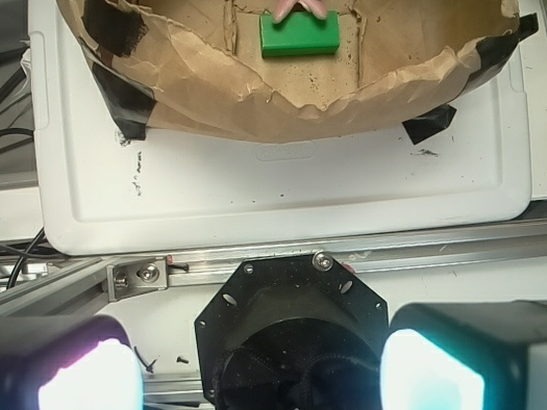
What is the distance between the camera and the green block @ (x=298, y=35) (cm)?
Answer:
27.3
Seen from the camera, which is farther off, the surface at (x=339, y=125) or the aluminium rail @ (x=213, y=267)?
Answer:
aluminium rail @ (x=213, y=267)
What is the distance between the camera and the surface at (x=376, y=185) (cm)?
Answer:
29.5
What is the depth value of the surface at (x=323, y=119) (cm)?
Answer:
16.7
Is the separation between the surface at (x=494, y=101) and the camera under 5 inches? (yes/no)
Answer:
No.
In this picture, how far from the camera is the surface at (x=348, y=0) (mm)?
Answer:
284
